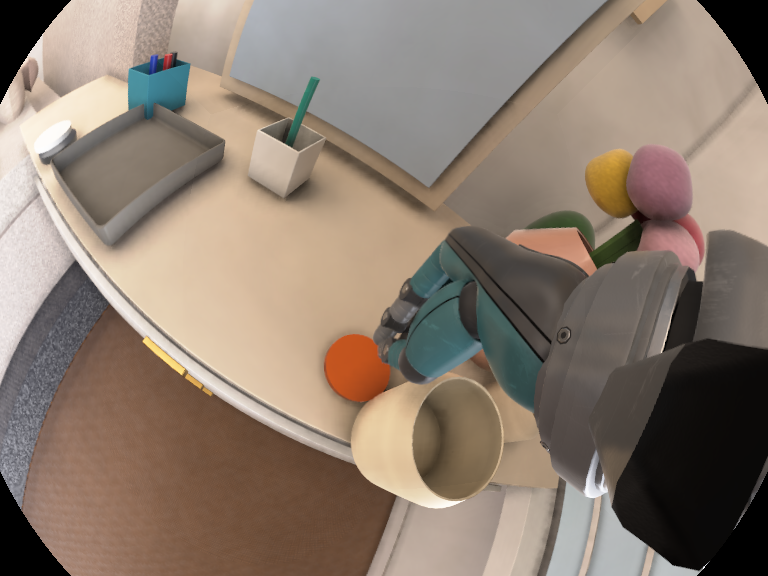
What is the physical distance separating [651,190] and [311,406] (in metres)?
0.400

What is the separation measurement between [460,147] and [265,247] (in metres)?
0.323

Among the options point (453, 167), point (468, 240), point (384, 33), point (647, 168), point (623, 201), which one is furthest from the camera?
point (453, 167)

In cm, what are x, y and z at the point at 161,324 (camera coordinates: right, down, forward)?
(-21.9, 3.6, 18.3)

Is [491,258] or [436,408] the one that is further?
[436,408]

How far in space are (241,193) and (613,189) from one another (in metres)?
0.481

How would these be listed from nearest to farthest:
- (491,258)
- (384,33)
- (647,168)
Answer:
(491,258) → (647,168) → (384,33)

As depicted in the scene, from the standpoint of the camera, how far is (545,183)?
717 mm

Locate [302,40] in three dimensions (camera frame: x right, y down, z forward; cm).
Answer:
(-13.4, -40.8, 26.6)

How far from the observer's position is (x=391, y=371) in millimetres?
293

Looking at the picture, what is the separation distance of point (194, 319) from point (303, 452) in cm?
85.0

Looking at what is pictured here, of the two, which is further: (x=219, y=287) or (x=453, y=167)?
(x=453, y=167)

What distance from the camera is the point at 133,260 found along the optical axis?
0.186 metres

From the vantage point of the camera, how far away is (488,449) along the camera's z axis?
0.213 metres

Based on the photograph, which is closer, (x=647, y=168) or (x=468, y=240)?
(x=468, y=240)

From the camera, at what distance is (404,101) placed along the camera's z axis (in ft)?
1.056

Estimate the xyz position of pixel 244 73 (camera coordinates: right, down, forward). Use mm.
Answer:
(-271, -416, 321)

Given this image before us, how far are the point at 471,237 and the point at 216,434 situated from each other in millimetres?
1013

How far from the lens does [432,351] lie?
0.098 metres

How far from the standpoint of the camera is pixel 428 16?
0.683ft

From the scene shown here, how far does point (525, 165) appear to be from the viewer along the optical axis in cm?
70.3

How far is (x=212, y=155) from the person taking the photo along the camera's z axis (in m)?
0.270

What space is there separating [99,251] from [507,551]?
83.7cm
